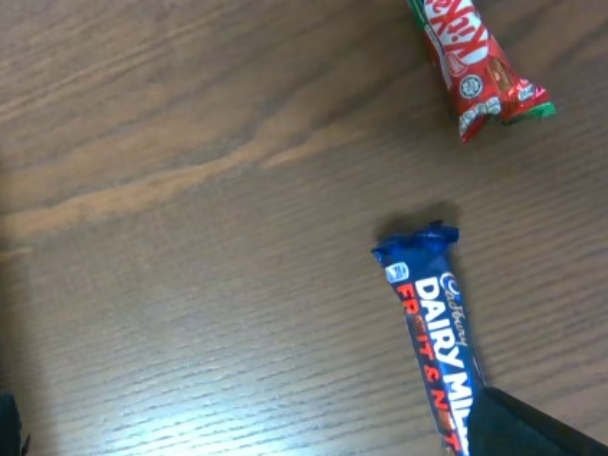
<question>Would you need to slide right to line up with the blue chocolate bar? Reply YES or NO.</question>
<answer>YES</answer>
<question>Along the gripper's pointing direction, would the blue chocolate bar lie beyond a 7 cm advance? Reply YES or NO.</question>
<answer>YES</answer>
